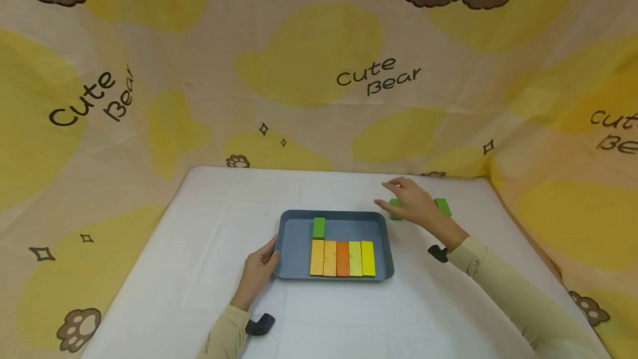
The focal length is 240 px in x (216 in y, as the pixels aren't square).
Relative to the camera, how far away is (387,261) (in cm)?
55.4

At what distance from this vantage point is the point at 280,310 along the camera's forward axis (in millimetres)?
490

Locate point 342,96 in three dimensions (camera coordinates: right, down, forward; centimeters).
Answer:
(4.8, -21.8, 56.0)

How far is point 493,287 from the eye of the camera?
0.38m

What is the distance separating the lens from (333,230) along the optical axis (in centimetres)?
60.4

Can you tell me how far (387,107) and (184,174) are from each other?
2.097ft

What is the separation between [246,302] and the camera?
18.05 inches

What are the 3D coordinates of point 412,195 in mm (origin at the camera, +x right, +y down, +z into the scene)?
(184, 37, 485)

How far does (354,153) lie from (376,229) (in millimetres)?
253

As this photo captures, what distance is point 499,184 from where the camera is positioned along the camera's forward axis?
70.9cm

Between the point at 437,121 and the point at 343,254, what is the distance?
17.28 inches

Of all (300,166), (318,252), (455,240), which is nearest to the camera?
(455,240)

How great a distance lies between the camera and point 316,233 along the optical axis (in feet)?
1.94

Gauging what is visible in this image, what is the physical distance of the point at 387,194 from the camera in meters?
0.68

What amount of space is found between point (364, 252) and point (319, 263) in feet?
0.37

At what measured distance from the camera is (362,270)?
21.33 inches

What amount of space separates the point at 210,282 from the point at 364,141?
550 mm

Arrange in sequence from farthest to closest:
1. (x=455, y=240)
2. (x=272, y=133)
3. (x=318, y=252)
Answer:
(x=272, y=133), (x=318, y=252), (x=455, y=240)

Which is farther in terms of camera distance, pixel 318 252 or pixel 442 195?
pixel 442 195

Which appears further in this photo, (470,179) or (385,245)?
(470,179)

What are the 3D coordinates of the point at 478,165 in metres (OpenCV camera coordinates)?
(0.463, -0.044, 0.699)

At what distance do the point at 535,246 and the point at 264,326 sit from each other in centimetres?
67.6
